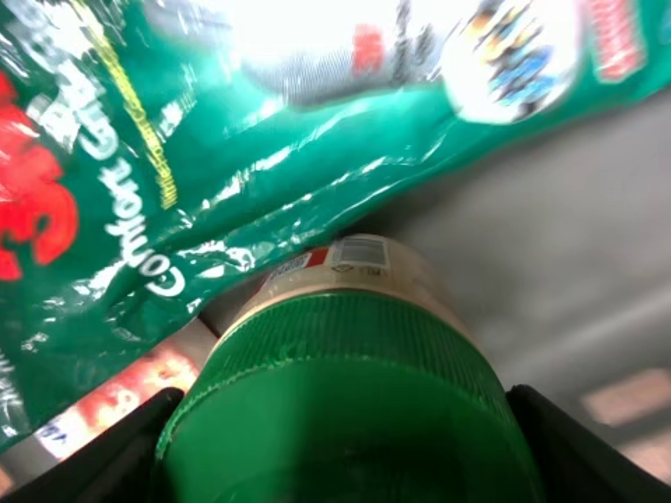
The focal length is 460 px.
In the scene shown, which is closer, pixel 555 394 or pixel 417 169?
pixel 417 169

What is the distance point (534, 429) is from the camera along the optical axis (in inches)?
2.97

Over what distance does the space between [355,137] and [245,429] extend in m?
0.082

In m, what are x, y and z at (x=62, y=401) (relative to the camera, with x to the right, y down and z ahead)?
(-0.091, 0.050, 0.151)

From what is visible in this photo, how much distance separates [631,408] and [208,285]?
13.7 cm

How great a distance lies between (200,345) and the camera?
0.536ft

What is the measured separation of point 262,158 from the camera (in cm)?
12.3

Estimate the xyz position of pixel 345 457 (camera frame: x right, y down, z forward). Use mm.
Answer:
(1, 28, 61)

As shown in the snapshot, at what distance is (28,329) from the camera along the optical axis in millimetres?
143

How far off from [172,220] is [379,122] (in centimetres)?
6.4

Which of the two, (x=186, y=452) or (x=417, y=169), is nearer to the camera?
(x=186, y=452)

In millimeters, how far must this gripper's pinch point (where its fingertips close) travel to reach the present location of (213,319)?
91

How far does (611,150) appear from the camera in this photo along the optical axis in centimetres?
14.5

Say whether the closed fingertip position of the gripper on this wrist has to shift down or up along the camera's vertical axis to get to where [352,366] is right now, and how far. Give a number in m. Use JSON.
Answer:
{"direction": "up", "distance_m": 0.018}

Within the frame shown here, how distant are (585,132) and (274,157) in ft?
0.331

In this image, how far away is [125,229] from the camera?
0.131 m

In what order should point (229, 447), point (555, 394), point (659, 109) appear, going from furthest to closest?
point (555, 394) → point (659, 109) → point (229, 447)

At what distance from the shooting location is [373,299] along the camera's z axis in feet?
0.260

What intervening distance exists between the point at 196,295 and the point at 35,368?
0.061 m

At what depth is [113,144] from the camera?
0.125 metres

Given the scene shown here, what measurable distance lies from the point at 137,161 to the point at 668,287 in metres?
0.175

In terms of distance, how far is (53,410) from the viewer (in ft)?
0.497

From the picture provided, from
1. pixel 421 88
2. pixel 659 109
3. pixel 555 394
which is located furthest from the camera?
pixel 555 394

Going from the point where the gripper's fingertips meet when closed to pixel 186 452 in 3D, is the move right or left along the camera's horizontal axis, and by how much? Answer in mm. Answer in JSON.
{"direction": "left", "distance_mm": 23}

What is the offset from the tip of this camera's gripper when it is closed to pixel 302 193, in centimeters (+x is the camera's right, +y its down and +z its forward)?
(-1.0, -5.0, 3.3)

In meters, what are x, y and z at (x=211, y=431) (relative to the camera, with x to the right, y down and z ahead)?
(-0.018, 0.026, 0.065)

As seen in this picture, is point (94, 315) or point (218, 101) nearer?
point (218, 101)
